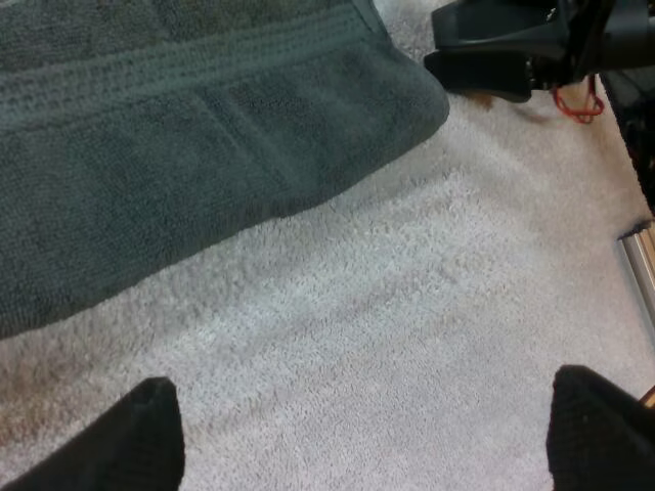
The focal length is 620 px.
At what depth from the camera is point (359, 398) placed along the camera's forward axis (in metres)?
0.317

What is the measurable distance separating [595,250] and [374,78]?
9.79 inches

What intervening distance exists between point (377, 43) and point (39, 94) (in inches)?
7.49

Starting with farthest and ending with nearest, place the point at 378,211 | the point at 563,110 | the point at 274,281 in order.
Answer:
the point at 563,110 > the point at 378,211 > the point at 274,281

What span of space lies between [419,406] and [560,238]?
0.195 meters

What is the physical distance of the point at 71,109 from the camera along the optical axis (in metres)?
0.245

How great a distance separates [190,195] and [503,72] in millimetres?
224

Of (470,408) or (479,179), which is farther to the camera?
(479,179)

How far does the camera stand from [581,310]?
0.461 metres

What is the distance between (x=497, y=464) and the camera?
1.212 feet

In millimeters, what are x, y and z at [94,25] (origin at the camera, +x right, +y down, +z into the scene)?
(-100, -95, 257)

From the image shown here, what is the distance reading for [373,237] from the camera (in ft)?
1.139

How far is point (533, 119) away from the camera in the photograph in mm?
474

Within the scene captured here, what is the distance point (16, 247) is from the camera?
0.220 m

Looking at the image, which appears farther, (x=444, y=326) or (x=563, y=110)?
(x=563, y=110)

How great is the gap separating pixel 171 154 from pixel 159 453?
0.648 feet

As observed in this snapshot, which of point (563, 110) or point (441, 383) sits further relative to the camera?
point (563, 110)

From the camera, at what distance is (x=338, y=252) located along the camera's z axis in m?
0.329

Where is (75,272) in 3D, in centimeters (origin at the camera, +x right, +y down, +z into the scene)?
(-9.8, 0.6, 23.3)

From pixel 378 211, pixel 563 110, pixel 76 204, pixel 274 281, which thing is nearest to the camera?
pixel 76 204

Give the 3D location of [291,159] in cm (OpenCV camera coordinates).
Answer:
(-2.4, -4.8, 30.9)

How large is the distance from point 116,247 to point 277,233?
0.087 metres

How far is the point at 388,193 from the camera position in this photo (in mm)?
363
